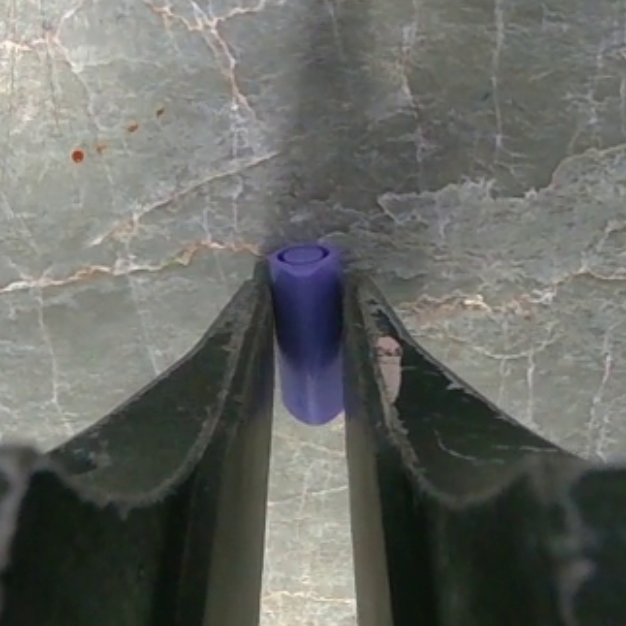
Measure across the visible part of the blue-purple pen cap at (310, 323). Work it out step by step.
Actual size ~ 3.2 cm
Edge pixels: (303, 244), (319, 423)
Apparent size = sqrt((319 - 303)**2 + (423 - 244)**2) = 180 px
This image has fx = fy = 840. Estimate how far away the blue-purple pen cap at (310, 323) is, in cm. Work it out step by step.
Depth = focal length * actual size / apparent size = 840 * 3.2 / 180 = 14.9 cm
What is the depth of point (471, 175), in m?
0.147
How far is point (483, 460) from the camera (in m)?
0.072
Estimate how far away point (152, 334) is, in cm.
15.4
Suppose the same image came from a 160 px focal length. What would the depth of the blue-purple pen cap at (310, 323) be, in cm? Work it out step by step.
Depth = focal length * actual size / apparent size = 160 * 3.2 / 180 = 2.8 cm
